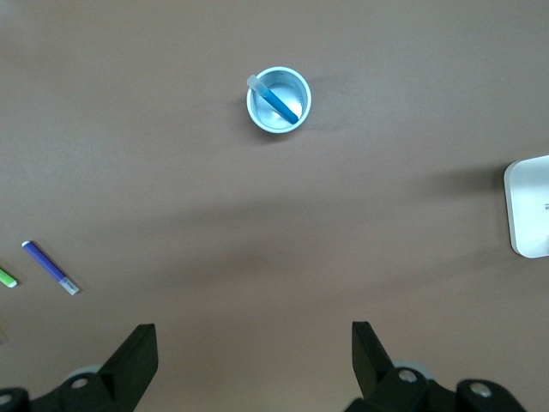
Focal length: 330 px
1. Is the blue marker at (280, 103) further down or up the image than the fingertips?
The blue marker at (280, 103) is further up in the image.
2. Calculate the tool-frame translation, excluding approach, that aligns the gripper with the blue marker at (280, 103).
You'd move 21 mm right and 174 mm up.
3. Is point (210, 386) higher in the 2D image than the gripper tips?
No.
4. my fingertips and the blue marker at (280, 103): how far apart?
My estimate: 390 mm.
